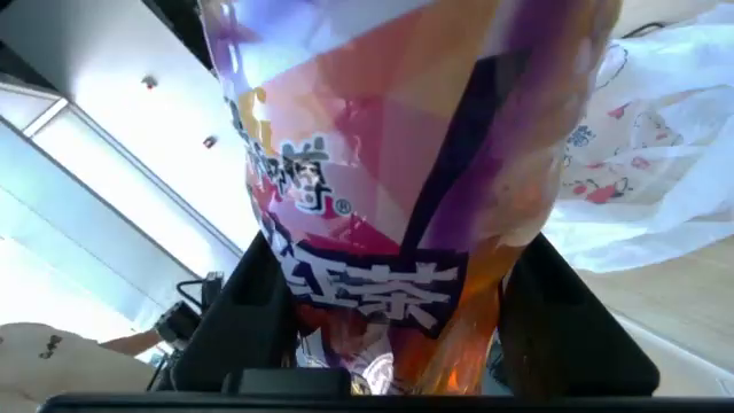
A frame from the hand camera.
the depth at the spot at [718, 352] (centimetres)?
The depth of the spot at [718, 352] is 25.8 centimetres.
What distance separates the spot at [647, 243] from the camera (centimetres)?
The spot at [647, 243] lies at roughly 28.9 centimetres from the camera.
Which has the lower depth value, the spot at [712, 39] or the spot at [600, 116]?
Comparing how far the spot at [712, 39] and the spot at [600, 116] are from the camera, the nearer is the spot at [712, 39].
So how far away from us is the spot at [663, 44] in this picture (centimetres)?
From the look of it, the spot at [663, 44] is 41.2 centimetres from the camera.
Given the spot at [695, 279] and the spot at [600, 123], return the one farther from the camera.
Between the spot at [600, 123] and the spot at [695, 279], the one that lies farther from the camera is the spot at [600, 123].
